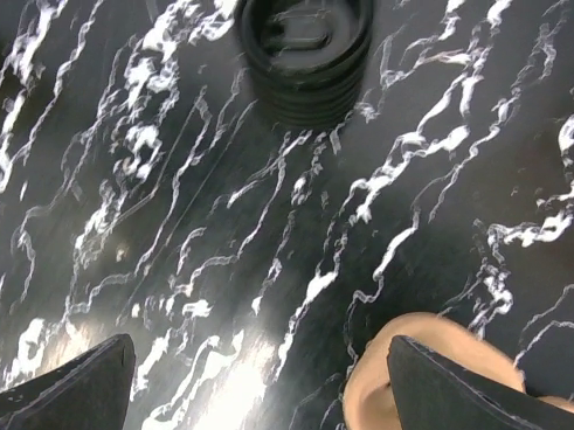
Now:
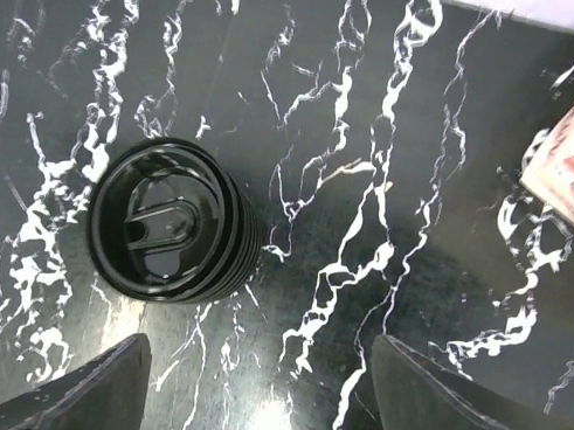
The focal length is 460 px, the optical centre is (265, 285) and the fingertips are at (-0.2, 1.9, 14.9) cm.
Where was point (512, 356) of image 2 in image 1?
[541, 251]
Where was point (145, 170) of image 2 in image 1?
out of view
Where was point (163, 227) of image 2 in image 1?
[299, 32]
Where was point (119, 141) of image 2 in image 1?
out of view
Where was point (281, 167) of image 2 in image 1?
[388, 41]
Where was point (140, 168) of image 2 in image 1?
out of view
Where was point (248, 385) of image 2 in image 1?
[311, 217]
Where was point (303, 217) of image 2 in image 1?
[395, 89]
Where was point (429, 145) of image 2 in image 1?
[520, 54]
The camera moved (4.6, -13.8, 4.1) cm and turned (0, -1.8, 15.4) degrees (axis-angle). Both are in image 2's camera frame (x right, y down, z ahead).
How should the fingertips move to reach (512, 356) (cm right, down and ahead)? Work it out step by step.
In image 1: (541, 251)
Lens distortion: small
Without the rotation = (541, 251) rotated by (0, 1.8, -15.4) degrees = (541, 175)
Parallax in y = 175 - 356 = -181 px
Pixels from centre = 175 - 285 = -110 px
Depth = (focal length * move down - pixels from centre * move ahead) / parallax = (460 * (-13.8) - (-110) * 4.1) / (-181) = (-6348 - (-451)) / (-181) = -5897 / (-181) = 32.6 cm
Right of the camera ≈ 17.7 cm
Down from the camera ≈ 5.1 cm
Offset = (right, down, depth) - fingertips = (17.7, 5.1, 32.6) - (-0.2, 1.9, 14.9) = (17.9, 3.2, 17.7) cm
Would closing now pinch that exact spot? no
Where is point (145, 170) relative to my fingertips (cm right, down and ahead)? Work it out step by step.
In image 1: out of view, so can't triangulate
Estimated depth ≈ 26.0 cm
Right of the camera = (x - centre x) * depth / focal length = (145 - 265) * 26.0 / 460 = -6.8 cm
Down from the camera = (y - centre y) * depth / focal length = (170 - 285) * 26.0 / 460 = -6.5 cm
Offset = (right, down, depth) - fingertips = (-6.8, -6.5, 26.0) - (-0.2, 1.9, 14.9) = (-6.6, -8.4, 11.1) cm
Would closing now pinch that exact spot? no
